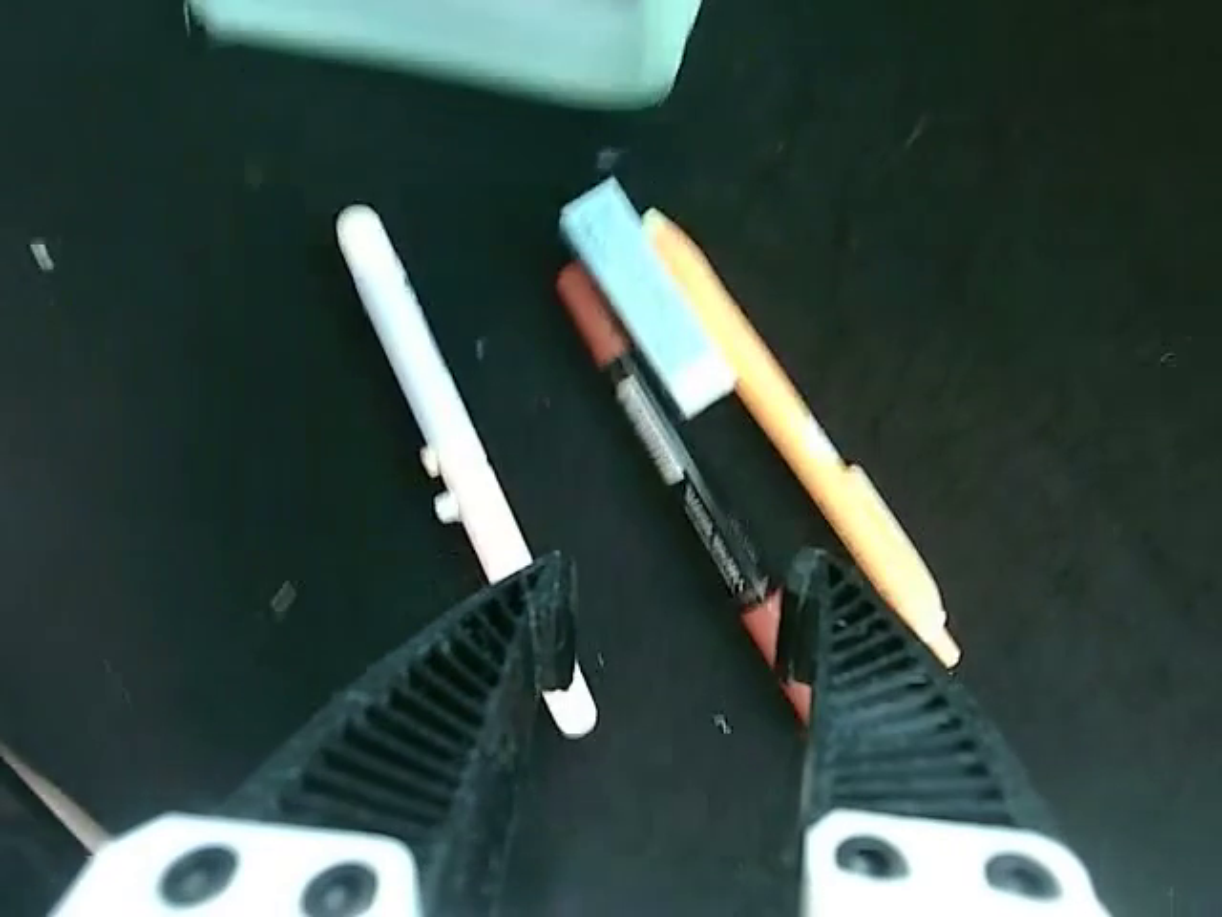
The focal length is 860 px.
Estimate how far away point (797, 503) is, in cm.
25.4
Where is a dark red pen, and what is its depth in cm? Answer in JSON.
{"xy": [678, 480], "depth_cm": 24.8}
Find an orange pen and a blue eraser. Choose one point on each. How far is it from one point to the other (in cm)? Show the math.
Orange pen: pixel (802, 449), depth ≈ 24.8 cm
Blue eraser: pixel (648, 295), depth ≈ 23.7 cm
Offset across the image ≈ 6.2 cm
Depth offset = 24.8 - 23.7 = 1.1 cm
Total distance = √(offset across the image² + depth offset²) = √(6.2² + 1.1²) = 6.3 cm
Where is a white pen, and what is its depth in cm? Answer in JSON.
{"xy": [449, 440], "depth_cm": 23.7}
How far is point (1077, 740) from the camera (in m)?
0.256
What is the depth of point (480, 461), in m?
0.239
